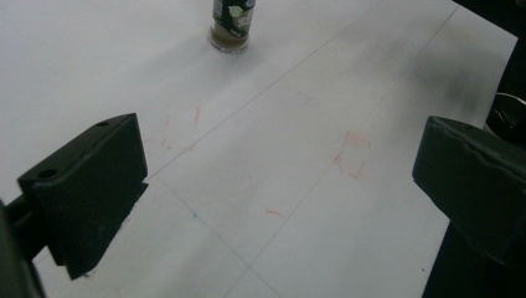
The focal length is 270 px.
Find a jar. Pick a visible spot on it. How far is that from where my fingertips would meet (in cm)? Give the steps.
Where the fingertips would meet: at (275, 137), depth ≈ 10.8 cm
Jar: at (231, 24), depth ≈ 24.6 cm
Ahead = object depth − fingertip depth = 24.6 − 10.8 = 13.8 cm
Right of the fingertips ≈ -3.4 cm
Down from the fingertips ≈ -11.0 cm
Distance = √(ahead² + right² + down²) = √(13.8² + (-3.4)² + (-11.0)²) = 18.0 cm
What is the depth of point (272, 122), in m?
0.24
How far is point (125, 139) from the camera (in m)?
0.08
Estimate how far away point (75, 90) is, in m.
0.21
